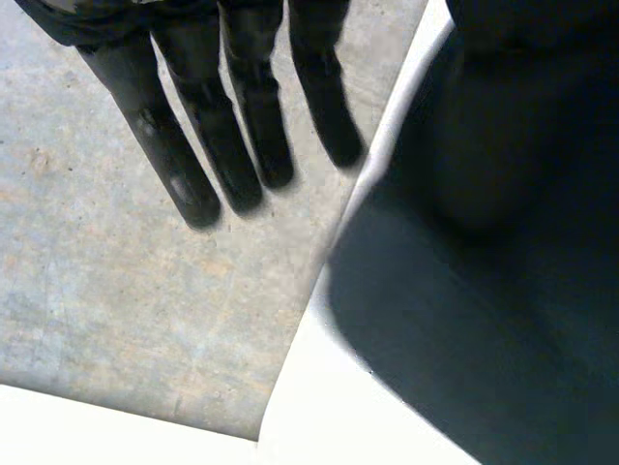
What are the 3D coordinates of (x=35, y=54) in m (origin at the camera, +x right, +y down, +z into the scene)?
(-0.341, -0.224, 0.467)

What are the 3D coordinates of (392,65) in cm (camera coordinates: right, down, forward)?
(11.7, -24.3, 54.0)

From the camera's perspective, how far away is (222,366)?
591mm

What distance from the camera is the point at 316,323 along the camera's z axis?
52.8 cm

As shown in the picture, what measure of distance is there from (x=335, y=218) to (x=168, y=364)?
33.7 centimetres

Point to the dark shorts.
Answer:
(503, 291)

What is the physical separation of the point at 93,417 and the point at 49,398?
69 mm

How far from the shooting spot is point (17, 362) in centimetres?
53.6

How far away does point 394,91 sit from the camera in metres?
0.54

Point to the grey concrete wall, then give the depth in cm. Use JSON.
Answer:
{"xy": [116, 309], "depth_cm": 54.5}

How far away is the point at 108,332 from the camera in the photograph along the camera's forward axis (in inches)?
21.66

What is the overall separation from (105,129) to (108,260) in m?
0.18

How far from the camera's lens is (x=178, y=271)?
0.55 metres

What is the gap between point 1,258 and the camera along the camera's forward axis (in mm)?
505

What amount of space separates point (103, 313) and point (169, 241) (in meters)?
0.14

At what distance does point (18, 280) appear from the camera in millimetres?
514
